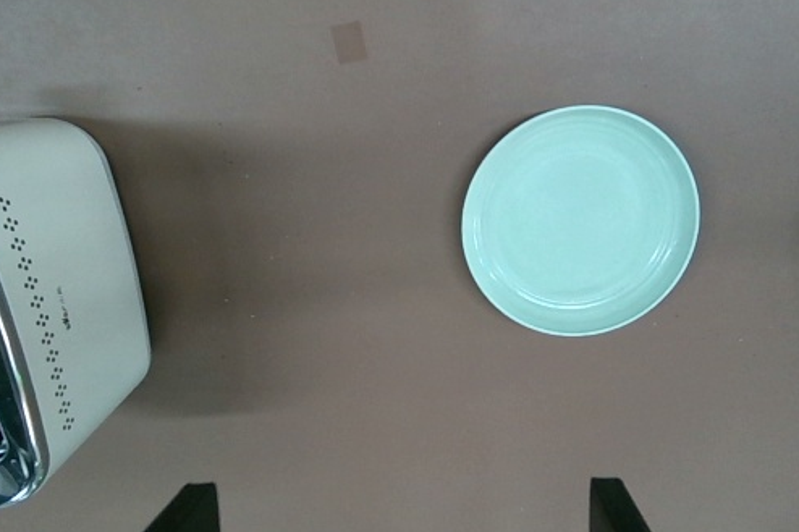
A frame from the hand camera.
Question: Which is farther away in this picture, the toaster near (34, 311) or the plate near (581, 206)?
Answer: plate

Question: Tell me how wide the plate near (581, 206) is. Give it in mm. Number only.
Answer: 199

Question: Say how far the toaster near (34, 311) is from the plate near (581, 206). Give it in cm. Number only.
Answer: 41.3

